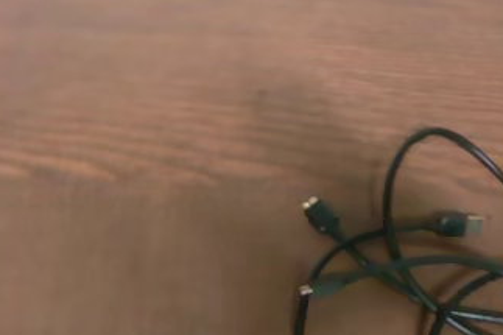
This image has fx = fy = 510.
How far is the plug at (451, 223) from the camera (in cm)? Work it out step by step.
True size ≈ 3.8 cm
Edges: (430, 223), (483, 223)
Size in pixels = 483 − 430 = 53 px
Distance from the camera = focal length × true size / size in pixels = 510 × 3.8 / 53 = 36.6 cm
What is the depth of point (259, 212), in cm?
34.5
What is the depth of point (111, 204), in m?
0.344
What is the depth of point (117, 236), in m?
0.333
